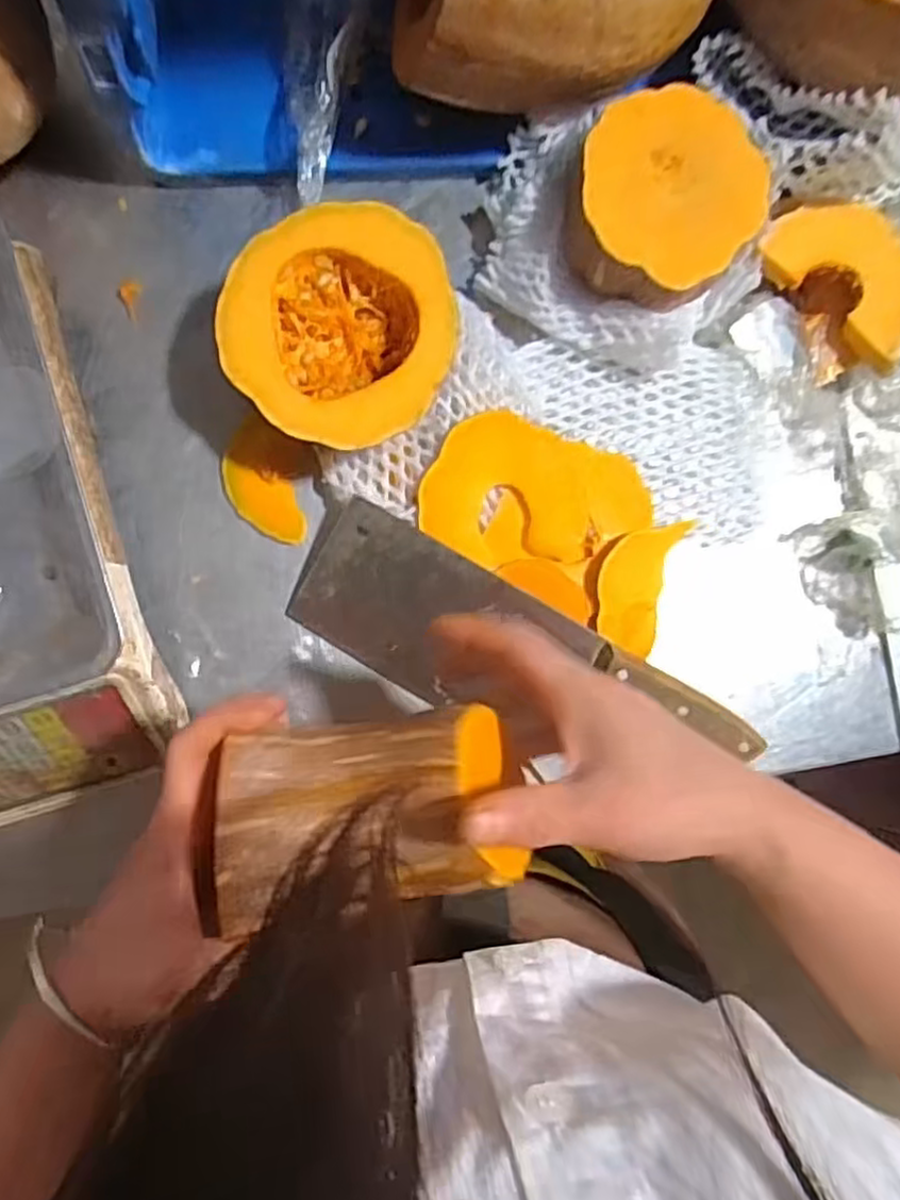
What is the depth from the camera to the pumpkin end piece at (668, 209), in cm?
46.3
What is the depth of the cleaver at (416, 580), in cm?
47.5
